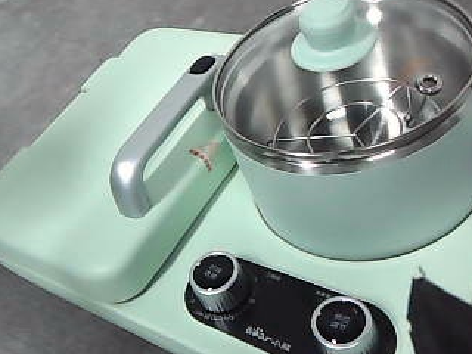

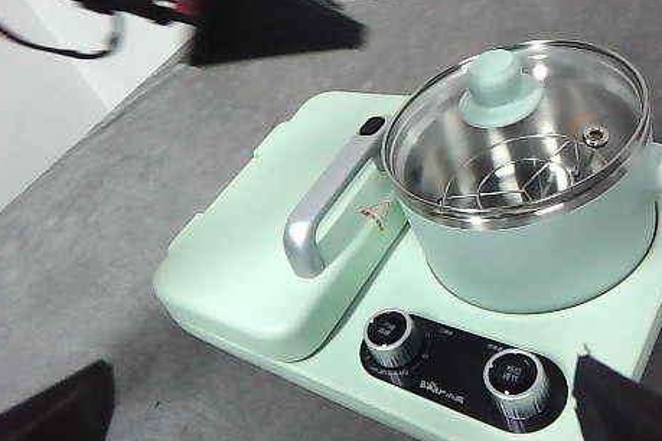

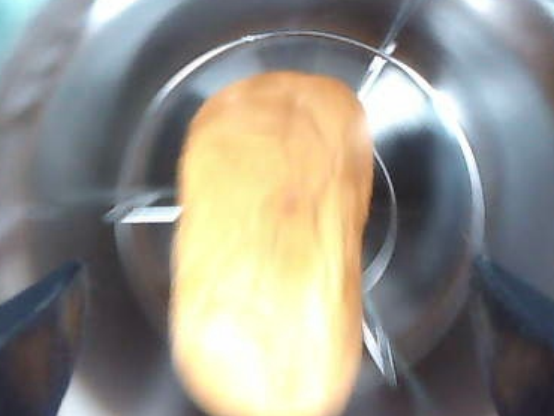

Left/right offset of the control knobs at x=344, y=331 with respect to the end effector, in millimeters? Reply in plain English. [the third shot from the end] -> The left/right displacement of the control knobs at x=344, y=331 relative to the tool tip is 92 mm right.
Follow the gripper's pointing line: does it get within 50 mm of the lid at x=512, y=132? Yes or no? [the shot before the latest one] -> No
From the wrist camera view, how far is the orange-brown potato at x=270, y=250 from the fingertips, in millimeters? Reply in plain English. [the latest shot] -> From the fingertips, the distance to the orange-brown potato at x=270, y=250 comes to 38 mm.
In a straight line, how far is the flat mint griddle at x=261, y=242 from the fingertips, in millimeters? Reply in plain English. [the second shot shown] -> The separation between the fingertips and the flat mint griddle at x=261, y=242 measures 376 mm.
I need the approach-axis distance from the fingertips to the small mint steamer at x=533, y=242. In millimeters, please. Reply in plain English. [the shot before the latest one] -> For the fingertips to be even with the small mint steamer at x=533, y=242, the arm must advance 226 mm.
